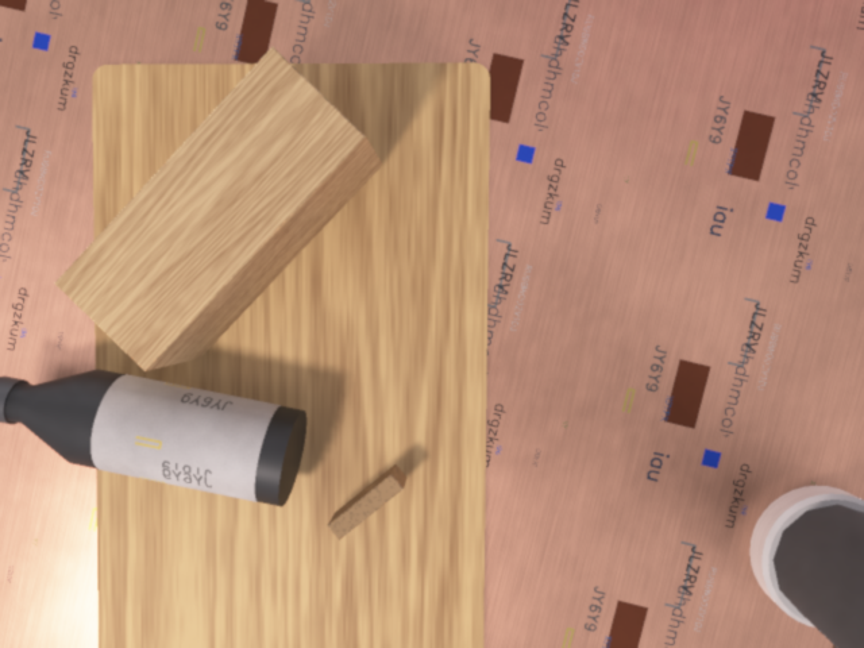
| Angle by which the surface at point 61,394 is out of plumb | 47° |
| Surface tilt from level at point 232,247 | 0° |
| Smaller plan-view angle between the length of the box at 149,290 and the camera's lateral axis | 46° |
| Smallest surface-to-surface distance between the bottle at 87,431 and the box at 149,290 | 0.6 inches |
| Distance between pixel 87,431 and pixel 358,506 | 6.8 inches |
